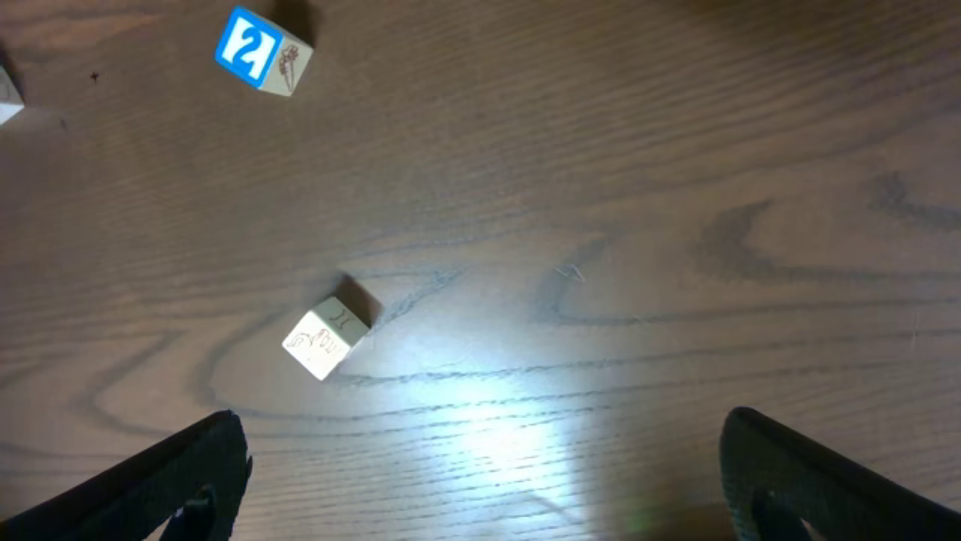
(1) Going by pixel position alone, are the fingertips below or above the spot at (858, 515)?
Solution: above
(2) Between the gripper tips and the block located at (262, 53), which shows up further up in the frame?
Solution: the block located at (262, 53)
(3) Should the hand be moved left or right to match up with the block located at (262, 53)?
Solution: left
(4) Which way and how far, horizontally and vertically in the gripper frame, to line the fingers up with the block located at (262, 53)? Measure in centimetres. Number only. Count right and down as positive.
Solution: [-10.7, -6.9]
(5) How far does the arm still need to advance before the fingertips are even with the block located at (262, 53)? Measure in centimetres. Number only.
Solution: 18.8
